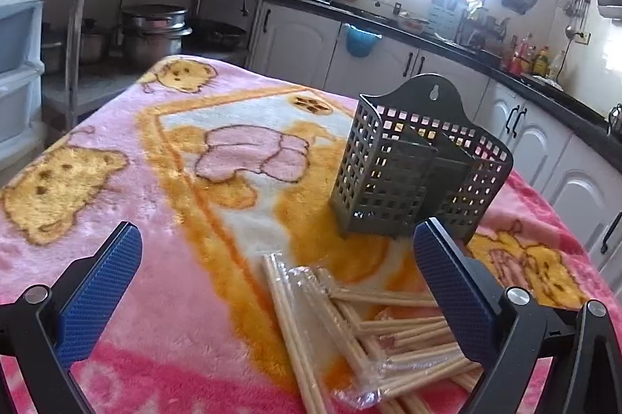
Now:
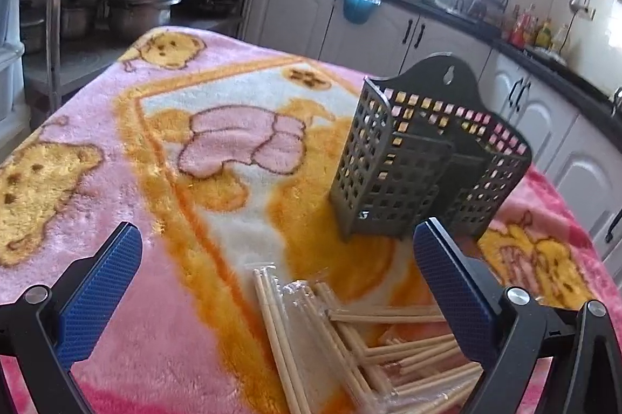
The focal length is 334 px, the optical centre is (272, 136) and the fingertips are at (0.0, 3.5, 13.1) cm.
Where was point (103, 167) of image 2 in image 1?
[128, 170]
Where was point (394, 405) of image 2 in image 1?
[388, 369]
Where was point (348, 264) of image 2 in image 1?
[346, 256]
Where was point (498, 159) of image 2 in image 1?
[479, 164]
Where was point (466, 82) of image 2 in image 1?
[451, 99]
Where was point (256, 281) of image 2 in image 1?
[265, 265]
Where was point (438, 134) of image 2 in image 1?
[425, 143]
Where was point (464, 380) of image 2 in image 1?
[453, 354]
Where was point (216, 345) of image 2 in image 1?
[229, 315]
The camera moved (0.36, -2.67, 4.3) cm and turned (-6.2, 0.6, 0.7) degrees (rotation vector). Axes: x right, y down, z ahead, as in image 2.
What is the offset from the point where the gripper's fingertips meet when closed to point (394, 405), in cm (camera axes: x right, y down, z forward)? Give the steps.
Match in image 1: (388, 369)
Lens distortion: too large to triangulate
Estimated depth: about 13.9 cm
Right of the camera: about 7.3 cm
Down from the camera: about 15.9 cm
From the fingertips = (right, down, depth) - fingertips = (7.3, 15.9, 13.9) - (0.0, 3.5, 13.1) = (7.3, 12.4, 0.8) cm
Would closing now pinch that exact spot? no
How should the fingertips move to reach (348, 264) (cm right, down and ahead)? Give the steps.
Match in image 1: (346, 256)
Lens distortion: small
Corrected for the turn = (346, 256) rotated by (6.2, -0.6, -0.7) degrees = (341, 216)
Disparity in y = 216 - 264 = -48 px
Pixels from centre = 216 - 136 = 80 px
Depth = (focal length * move down - pixels from centre * move ahead) / disparity = (334 * (-2.67) - 80 * 4.3) / (-48) = (-891.78 - 344) / (-48) = -1235.78 / (-48) = 25.7 cm
Right of the camera: about 6.3 cm
Down from the camera: about 10.7 cm
From the fingertips = (right, down, depth) - fingertips = (6.3, 10.7, 25.7) - (0.0, 3.5, 13.1) = (6.3, 7.2, 12.6) cm
Would closing now pinch that exact spot? no
